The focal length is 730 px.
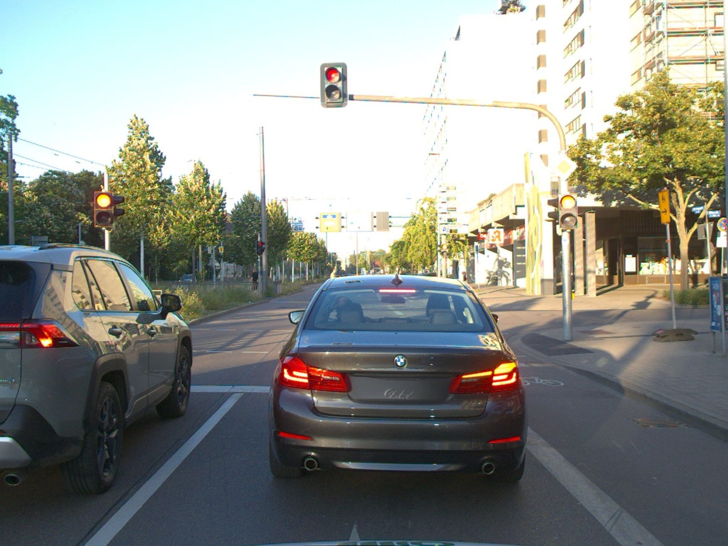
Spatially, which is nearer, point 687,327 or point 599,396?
point 599,396

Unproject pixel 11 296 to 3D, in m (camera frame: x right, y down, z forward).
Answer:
(-2.07, 0.13, 4.30)

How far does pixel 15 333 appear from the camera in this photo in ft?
13.9

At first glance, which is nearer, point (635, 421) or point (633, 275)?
point (635, 421)

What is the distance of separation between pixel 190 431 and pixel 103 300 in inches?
90.0

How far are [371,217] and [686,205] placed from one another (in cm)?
4118

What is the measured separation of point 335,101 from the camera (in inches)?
652

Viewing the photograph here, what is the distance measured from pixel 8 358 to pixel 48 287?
0.52 metres

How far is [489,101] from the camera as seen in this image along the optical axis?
54.2 feet

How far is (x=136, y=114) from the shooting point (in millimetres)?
26089

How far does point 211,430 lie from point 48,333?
9.65 feet

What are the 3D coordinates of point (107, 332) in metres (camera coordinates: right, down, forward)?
(-1.79, 0.40, 5.11)

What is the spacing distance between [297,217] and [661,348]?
6311 cm

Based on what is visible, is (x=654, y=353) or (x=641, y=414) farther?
(x=654, y=353)

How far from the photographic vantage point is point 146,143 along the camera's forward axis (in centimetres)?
2610

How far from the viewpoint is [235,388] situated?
31.4 ft

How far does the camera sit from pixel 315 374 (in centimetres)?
455

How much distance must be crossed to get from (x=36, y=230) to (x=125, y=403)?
72007 millimetres

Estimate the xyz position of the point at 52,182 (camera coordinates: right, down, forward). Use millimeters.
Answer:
(-32562, -9021, 76458)

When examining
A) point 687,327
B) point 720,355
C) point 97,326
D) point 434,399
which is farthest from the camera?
point 687,327

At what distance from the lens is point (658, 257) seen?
177 feet

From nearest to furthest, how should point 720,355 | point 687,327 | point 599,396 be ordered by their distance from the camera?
point 599,396, point 720,355, point 687,327

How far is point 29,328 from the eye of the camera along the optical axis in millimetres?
4249
